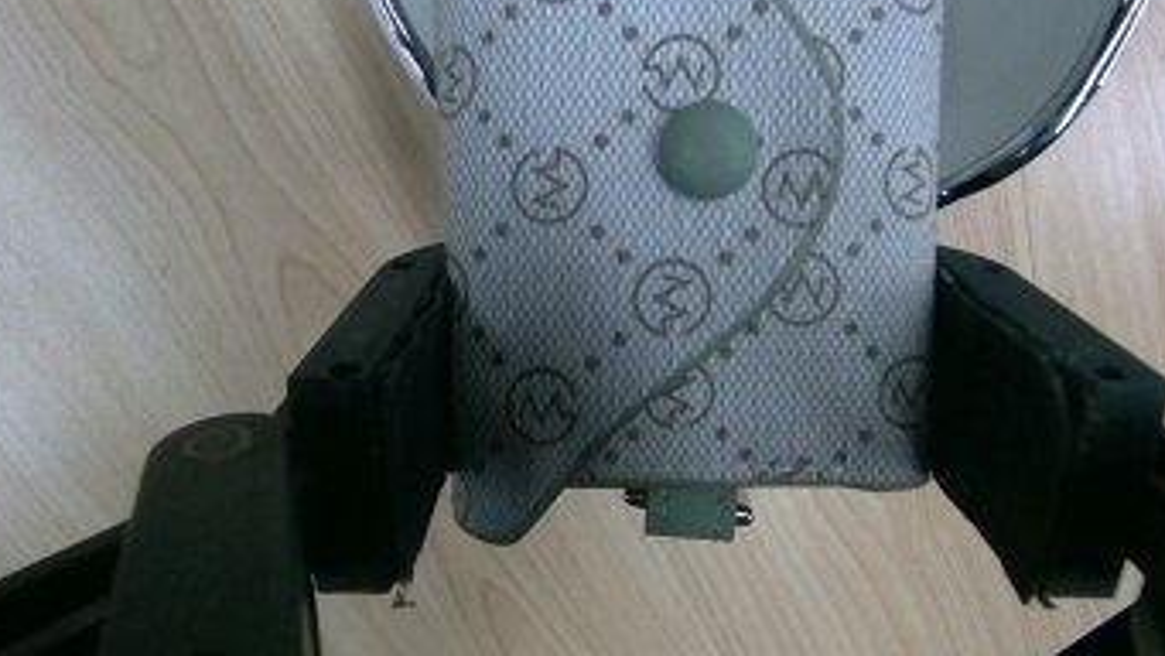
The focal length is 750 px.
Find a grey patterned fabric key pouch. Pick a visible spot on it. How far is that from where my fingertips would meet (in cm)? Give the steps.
Where the fingertips would meet: pixel (679, 288), depth ≈ 11.2 cm
Grey patterned fabric key pouch: pixel (691, 162), depth ≈ 7.9 cm
Ahead = object depth - fingertip depth = 7.9 - 11.2 = -3.3 cm
Right of the fingertips ≈ -0.1 cm
Down from the fingertips ≈ -1.5 cm
Distance = √(ahead² + right² + down²) = √((-3.3)² + (-0.1)² + (-1.5)²) = 3.6 cm
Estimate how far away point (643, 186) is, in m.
0.08
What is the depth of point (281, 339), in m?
0.19
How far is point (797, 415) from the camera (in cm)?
8.4
